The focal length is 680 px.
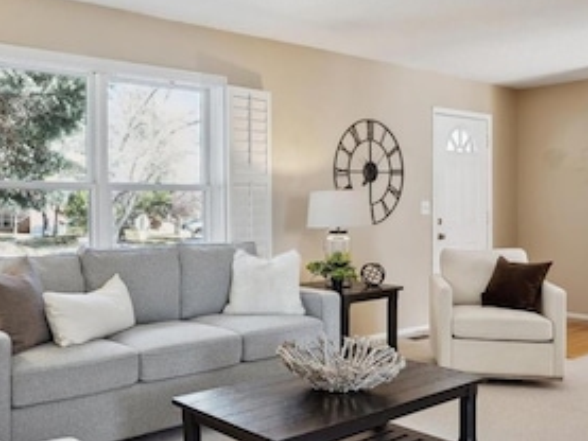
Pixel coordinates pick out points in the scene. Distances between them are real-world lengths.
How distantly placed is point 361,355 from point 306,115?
284 cm

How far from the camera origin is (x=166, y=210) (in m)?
4.49

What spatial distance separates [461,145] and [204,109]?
296 cm

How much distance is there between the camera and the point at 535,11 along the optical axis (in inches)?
173

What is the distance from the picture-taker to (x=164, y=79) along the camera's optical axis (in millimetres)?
4353

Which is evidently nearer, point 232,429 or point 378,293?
point 232,429

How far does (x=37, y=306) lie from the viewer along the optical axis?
3.14 meters

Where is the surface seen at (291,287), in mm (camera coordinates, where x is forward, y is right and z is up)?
(4082, -26, -394)

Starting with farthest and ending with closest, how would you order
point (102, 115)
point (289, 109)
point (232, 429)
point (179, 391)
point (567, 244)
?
point (567, 244)
point (289, 109)
point (102, 115)
point (179, 391)
point (232, 429)

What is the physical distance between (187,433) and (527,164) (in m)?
5.64

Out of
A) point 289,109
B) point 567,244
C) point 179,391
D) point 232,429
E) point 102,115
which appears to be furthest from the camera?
point 567,244

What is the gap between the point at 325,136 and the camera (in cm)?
539

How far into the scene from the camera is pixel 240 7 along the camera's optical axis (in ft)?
13.5

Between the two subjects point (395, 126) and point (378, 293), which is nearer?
point (378, 293)

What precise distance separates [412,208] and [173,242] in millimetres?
2456

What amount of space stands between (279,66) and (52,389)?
9.89 ft

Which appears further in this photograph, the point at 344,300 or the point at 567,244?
the point at 567,244

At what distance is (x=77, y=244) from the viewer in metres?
4.04

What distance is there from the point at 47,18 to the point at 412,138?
3.38m

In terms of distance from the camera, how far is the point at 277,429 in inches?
91.1

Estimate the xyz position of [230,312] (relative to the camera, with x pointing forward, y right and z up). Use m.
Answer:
(4.03, -0.39, -0.54)

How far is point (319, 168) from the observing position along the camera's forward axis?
534 cm

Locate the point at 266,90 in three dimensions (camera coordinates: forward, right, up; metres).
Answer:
(4.96, -0.22, 0.96)
